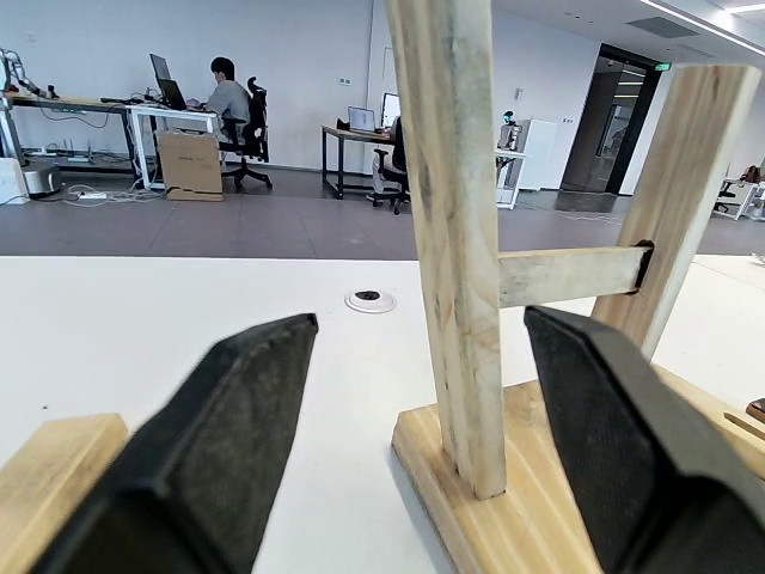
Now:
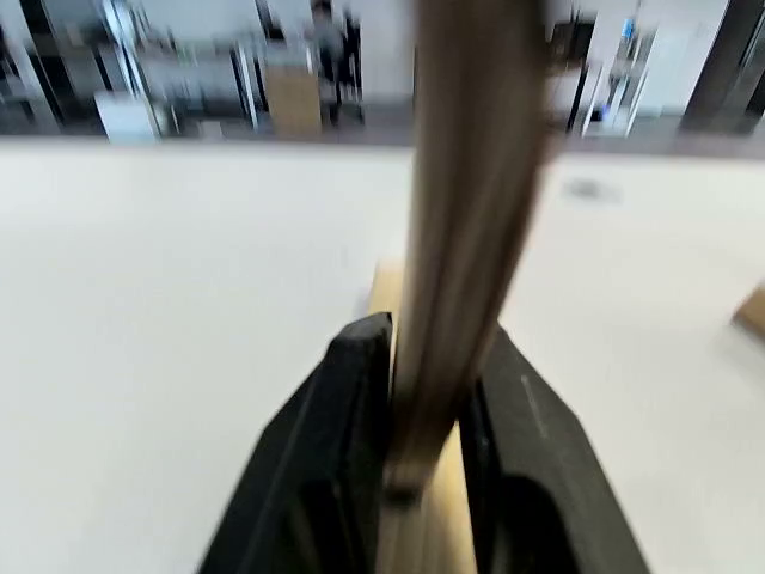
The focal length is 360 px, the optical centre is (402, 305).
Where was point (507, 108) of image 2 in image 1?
moved
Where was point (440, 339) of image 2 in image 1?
moved
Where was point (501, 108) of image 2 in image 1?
moved
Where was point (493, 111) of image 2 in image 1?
moved
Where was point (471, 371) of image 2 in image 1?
on the gripper
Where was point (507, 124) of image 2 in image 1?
moved
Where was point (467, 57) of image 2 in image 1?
moved
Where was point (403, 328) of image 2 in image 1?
moved
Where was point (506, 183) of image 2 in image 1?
moved
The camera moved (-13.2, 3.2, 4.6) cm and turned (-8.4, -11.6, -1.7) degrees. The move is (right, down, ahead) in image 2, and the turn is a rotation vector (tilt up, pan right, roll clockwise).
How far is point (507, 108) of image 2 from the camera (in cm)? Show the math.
Match in image 1: it moved, so can't triangulate
Depth ≈ 4.0 cm
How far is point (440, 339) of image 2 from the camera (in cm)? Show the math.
Match in image 1: it moved, so can't triangulate
Depth ≈ 5.7 cm
